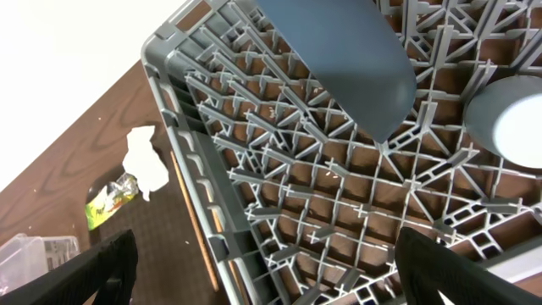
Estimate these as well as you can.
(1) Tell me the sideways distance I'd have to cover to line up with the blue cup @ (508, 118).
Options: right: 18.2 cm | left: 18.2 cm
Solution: right: 18.2 cm
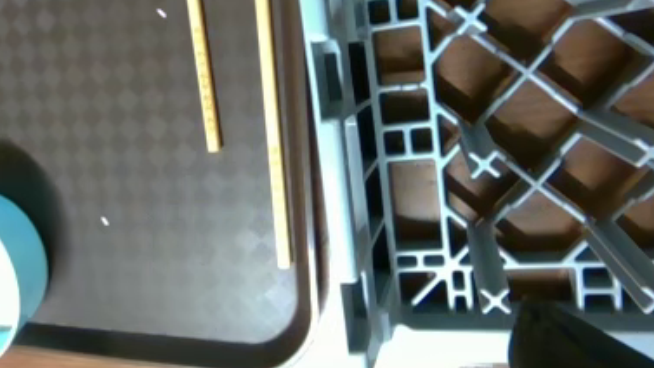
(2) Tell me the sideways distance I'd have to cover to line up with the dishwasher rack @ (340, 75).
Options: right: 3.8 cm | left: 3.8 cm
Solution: right: 3.8 cm
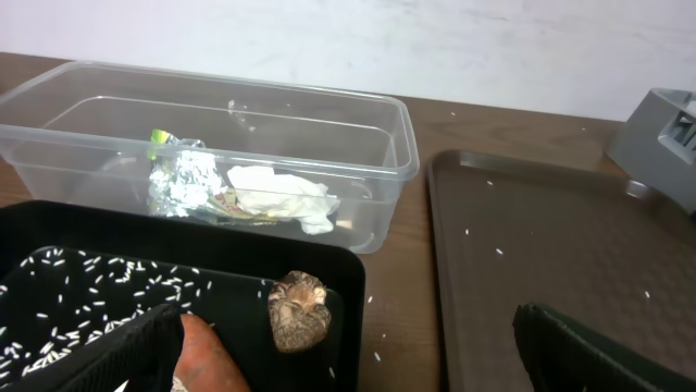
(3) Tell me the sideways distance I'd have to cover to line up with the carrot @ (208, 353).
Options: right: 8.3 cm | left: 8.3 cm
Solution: left: 8.3 cm
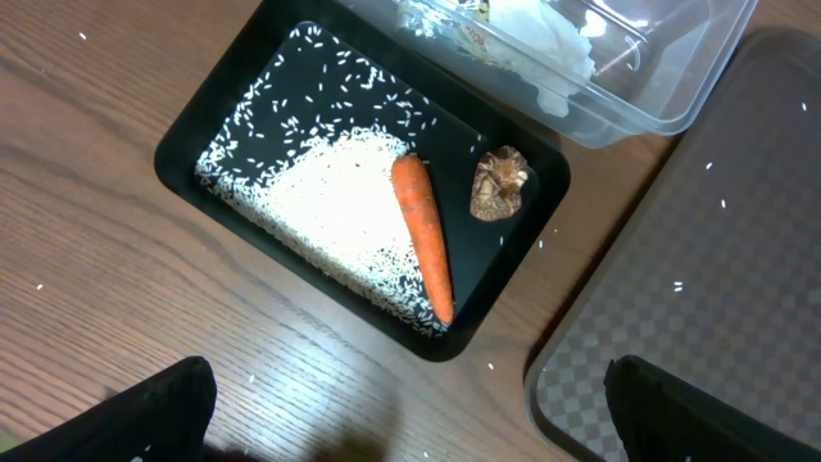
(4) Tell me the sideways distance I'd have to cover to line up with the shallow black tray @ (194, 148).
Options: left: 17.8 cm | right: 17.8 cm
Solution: left: 17.8 cm
